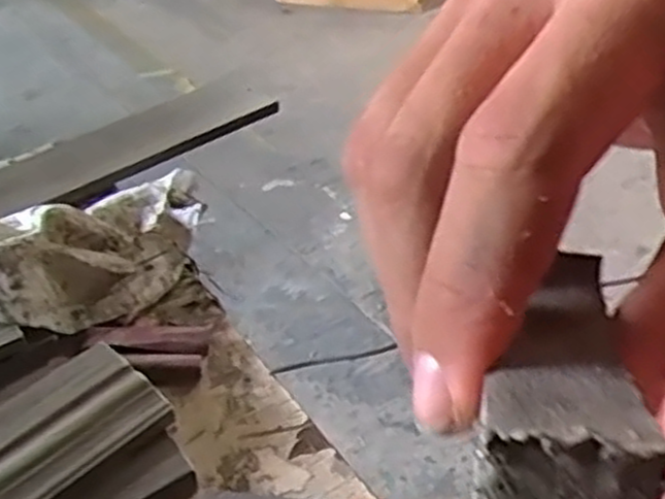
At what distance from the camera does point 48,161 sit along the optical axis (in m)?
0.780

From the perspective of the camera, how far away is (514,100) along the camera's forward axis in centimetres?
12.9

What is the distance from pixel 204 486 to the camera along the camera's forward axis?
50.0 centimetres

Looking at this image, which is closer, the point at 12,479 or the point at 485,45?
the point at 485,45

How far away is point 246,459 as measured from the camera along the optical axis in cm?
51.4

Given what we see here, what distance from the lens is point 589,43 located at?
12.9 centimetres

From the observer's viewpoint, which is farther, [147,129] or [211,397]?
[147,129]

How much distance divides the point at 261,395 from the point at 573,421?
45.3 cm

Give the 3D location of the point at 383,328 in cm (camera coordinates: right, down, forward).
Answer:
(11.4, 17.8, 186.7)

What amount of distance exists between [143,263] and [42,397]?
15.8 cm

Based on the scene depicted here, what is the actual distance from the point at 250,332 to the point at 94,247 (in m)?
1.240

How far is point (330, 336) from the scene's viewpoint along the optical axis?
1839 mm

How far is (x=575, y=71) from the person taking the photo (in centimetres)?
12.7

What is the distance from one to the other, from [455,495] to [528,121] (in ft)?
4.820

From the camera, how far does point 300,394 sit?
1.709m

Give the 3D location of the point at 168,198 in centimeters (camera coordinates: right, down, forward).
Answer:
(-13.4, -4.2, 67.2)

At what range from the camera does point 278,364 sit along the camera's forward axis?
71.49 inches

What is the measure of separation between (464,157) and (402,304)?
0.034m

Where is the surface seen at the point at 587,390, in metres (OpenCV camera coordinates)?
(0.038, 0.021, 0.123)

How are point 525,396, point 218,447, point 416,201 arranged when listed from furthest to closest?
point 218,447 > point 416,201 > point 525,396

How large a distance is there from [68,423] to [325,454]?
0.158m

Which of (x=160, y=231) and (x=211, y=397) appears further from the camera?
(x=160, y=231)

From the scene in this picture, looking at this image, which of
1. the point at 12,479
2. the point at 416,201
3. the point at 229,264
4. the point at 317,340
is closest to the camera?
the point at 416,201
